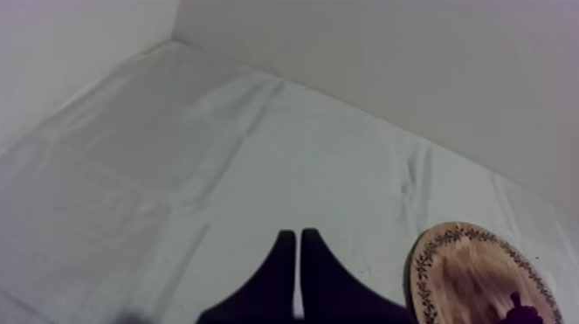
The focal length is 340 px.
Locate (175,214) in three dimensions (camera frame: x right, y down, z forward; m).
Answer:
(-0.119, 0.055, 0.338)

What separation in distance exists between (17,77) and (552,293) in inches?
32.83

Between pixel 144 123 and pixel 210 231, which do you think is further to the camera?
pixel 144 123

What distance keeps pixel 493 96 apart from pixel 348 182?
1.250ft

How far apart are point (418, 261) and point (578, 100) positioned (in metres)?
0.563

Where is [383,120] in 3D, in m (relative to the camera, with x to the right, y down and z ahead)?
(0.188, -0.084, 0.653)

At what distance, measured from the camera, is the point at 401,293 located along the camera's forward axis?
0.337 metres

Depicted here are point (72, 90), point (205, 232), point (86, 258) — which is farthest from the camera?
point (72, 90)

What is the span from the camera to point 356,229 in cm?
39.9

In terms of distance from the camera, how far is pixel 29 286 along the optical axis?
0.218m

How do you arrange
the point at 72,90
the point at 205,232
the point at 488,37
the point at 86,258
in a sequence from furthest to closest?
the point at 488,37
the point at 72,90
the point at 205,232
the point at 86,258

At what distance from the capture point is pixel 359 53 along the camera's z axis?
23.86 inches

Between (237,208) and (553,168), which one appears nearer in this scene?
(237,208)

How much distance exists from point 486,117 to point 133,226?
656mm

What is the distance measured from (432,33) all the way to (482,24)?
0.104 meters

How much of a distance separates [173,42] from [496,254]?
2.390 ft

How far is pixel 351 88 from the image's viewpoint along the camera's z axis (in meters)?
0.645

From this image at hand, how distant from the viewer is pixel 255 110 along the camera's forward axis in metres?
0.538

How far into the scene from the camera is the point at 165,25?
0.632 metres

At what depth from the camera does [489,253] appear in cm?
42.5

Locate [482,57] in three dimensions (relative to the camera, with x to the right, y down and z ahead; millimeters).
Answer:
(369, -202, 548)

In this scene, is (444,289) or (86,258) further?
(444,289)

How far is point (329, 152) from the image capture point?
512 millimetres
